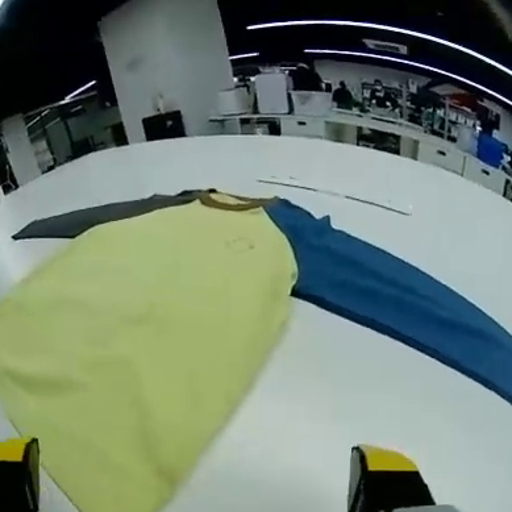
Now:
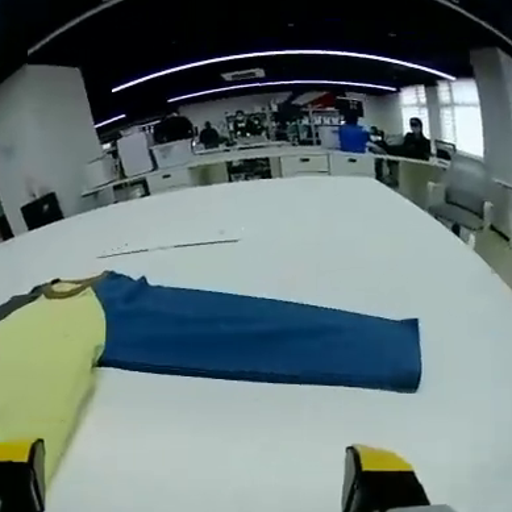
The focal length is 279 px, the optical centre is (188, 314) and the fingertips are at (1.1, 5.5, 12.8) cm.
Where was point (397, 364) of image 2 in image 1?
out of view
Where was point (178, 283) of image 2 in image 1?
[363, 236]
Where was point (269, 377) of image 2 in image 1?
[453, 363]
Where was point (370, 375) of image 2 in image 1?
out of view
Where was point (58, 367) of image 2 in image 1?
[234, 282]
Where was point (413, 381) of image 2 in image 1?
out of view
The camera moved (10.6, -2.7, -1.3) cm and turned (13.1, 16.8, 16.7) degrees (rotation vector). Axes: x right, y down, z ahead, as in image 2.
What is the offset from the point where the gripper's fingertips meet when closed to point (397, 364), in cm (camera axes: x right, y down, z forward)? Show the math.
Same point in image 1: out of view, so can't triangulate
Estimated depth: about 16.7 cm
Right of the camera: about 15.9 cm
Down from the camera: about 3.8 cm
From the fingertips = (right, down, depth) - fingertips = (15.9, 3.8, 16.7) - (1.1, 5.5, 12.8) = (14.8, -1.7, 3.9) cm
Is that point where the fingertips would close? no
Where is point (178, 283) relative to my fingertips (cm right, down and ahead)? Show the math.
Same point in image 1: (363, 236)
Lens distortion: too large to triangulate
Estimated depth: about 37.8 cm
Right of the camera = (x - centre x) * depth / focal length = (178 - 188) * 37.8 / 279 = -1.4 cm
Down from the camera = (y - centre y) * depth / focal length = (283 - 314) * 37.8 / 279 = -4.2 cm
From the fingertips = (right, down, depth) - fingertips = (-1.4, -4.2, 37.8) - (1.1, 5.5, 12.8) = (-2.5, -9.7, 25.0) cm
Is that point where the fingertips would close? no
